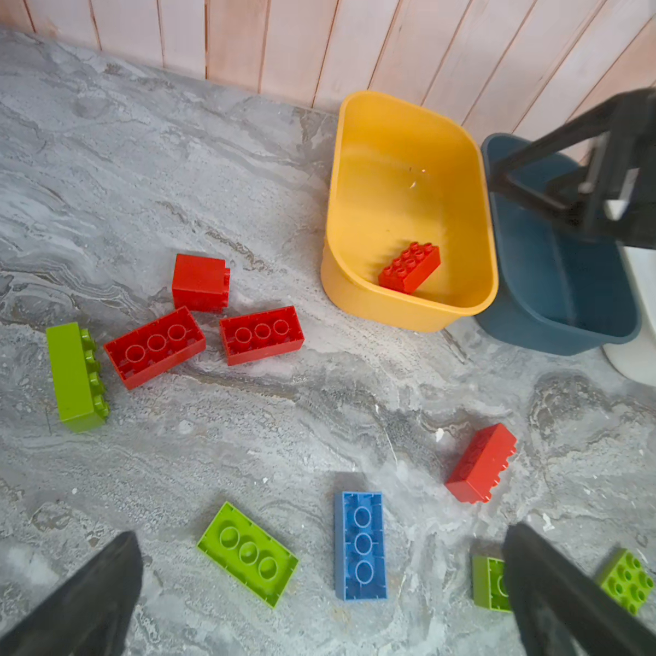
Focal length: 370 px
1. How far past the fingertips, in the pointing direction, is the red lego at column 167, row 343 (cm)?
18.2 cm
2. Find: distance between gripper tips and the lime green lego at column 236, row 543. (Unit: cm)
17.9 cm
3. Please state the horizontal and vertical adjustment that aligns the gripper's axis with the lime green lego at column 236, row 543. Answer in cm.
left by 5.8 cm, then down by 13.8 cm
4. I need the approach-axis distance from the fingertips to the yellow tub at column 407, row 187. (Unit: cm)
40.8 cm
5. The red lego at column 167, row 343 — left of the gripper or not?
yes
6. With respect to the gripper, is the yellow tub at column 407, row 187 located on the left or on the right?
right
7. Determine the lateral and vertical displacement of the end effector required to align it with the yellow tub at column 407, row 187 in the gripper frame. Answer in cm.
right by 10.1 cm, then up by 3.6 cm
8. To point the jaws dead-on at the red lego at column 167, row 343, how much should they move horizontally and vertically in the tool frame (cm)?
left by 11.8 cm, then down by 4.2 cm
